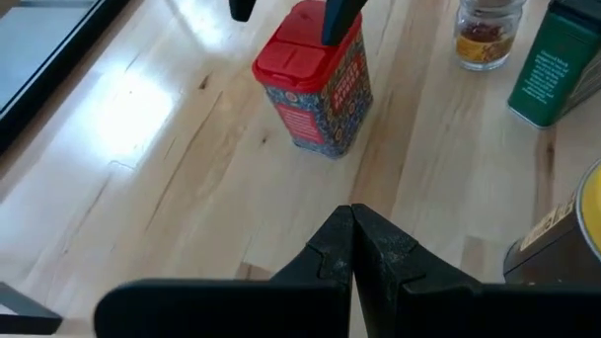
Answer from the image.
what correction lines the end effector up with the green tin @ <582, 45>? horizontal and vertical
Roughly is fine.
right 12 centimetres / up 6 centimetres
Along the approach direction, how far is the red lid @ <294, 65> past the fingertips? Roughly is fine.
8 centimetres
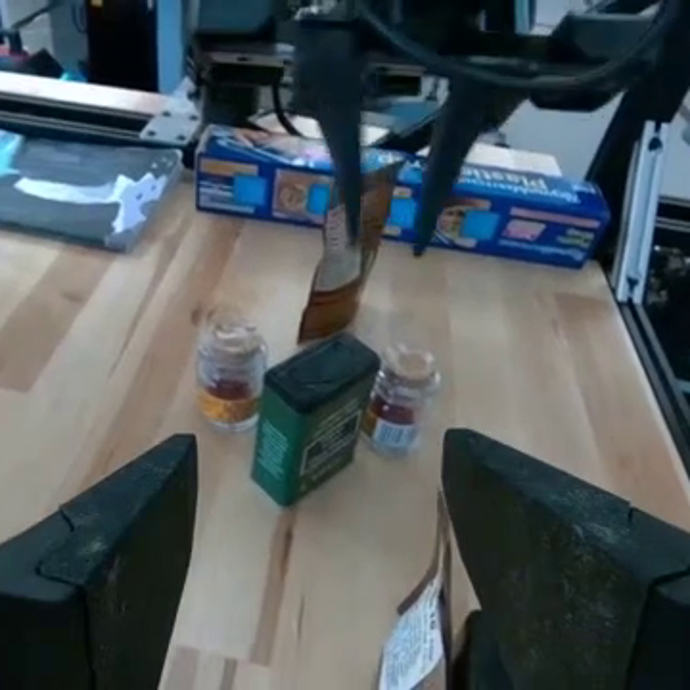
Along the approach direction, how far is the brown packet @ <344, 267> past the fingertips? Roughly is fine.
30 centimetres
